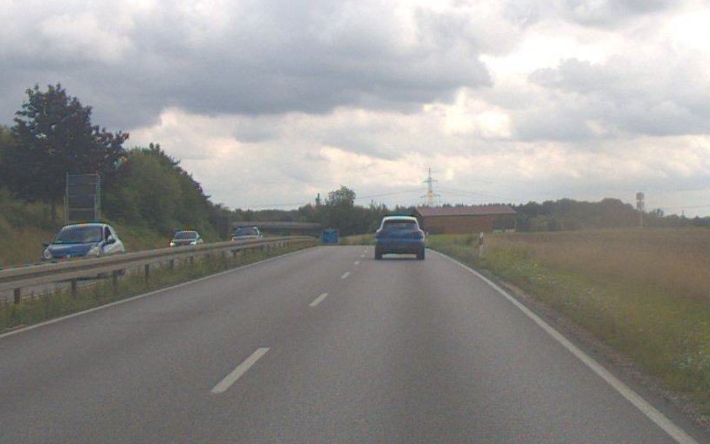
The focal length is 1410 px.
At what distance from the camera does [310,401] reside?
38.1ft

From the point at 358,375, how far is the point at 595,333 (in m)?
5.93

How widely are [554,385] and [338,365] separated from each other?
268 centimetres

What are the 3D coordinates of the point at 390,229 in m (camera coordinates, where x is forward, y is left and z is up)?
(53.13, -1.38, -0.26)

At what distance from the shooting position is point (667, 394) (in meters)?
12.1

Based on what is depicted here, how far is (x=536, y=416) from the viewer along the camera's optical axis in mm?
10761

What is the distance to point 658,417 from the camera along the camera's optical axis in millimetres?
10704

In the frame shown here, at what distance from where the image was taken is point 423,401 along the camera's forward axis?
463 inches

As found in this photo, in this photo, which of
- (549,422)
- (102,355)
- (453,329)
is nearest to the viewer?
(549,422)

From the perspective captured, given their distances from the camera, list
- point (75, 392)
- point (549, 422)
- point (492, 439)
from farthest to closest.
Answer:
1. point (75, 392)
2. point (549, 422)
3. point (492, 439)

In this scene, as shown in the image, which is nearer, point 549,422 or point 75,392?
point 549,422

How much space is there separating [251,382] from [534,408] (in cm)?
304

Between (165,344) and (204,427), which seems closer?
(204,427)

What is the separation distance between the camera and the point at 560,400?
11.7 meters

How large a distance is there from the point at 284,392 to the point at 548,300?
1411cm

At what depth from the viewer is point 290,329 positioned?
748 inches

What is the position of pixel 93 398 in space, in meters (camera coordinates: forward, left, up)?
(12.22, 2.21, -1.42)

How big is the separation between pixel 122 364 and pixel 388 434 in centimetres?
599

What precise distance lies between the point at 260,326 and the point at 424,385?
734 cm

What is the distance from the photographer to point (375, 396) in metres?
12.1

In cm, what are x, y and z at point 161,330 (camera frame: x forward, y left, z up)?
(1934, 261, -139)

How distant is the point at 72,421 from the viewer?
35.7ft

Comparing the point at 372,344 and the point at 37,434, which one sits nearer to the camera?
the point at 37,434
